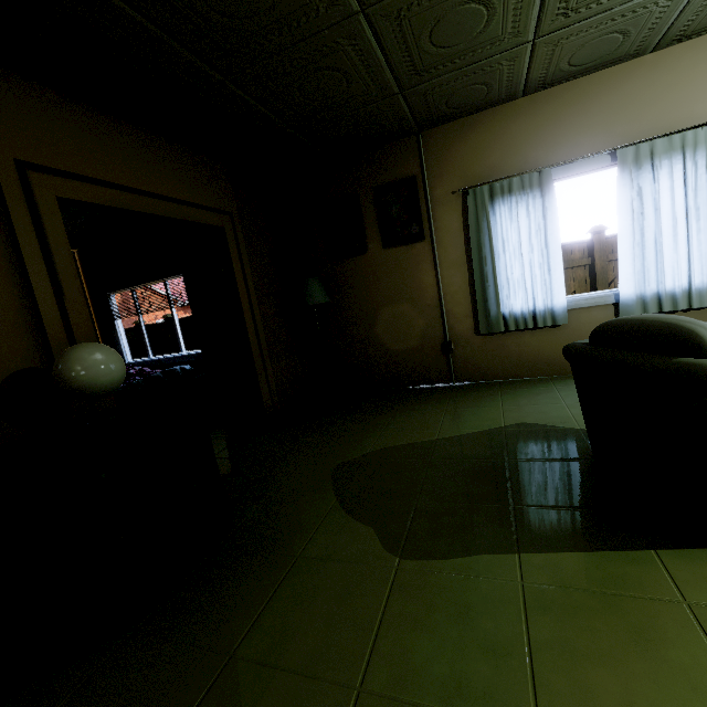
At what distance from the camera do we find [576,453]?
7.28ft

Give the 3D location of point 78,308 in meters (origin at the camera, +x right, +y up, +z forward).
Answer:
(-1.71, 0.28, 2.20)

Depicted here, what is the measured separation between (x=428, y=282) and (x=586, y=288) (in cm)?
551

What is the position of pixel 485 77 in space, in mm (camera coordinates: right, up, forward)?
(1109, 2316, 2971)

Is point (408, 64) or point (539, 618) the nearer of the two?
point (539, 618)

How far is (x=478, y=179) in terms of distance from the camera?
369 cm

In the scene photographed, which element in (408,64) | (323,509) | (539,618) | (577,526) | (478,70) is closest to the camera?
(539,618)

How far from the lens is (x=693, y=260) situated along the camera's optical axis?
318 cm

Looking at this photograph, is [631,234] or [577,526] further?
[631,234]

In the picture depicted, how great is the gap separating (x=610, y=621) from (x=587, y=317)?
3.14m

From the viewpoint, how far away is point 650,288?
131 inches

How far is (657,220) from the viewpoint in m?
3.21

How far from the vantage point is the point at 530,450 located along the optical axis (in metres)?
2.36

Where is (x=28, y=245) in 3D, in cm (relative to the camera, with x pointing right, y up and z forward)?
(-183, 61, 199)

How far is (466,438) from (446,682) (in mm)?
1769

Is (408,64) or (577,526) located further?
(408,64)

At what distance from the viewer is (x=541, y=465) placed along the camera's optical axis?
2.15 m

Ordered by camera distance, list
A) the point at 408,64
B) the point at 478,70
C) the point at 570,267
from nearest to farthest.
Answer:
1. the point at 408,64
2. the point at 478,70
3. the point at 570,267

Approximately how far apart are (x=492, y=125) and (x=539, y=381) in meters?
2.66

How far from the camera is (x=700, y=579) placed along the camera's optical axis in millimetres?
1258

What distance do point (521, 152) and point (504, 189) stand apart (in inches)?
14.6

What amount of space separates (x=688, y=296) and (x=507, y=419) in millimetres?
2134

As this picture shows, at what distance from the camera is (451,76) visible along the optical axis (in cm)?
287
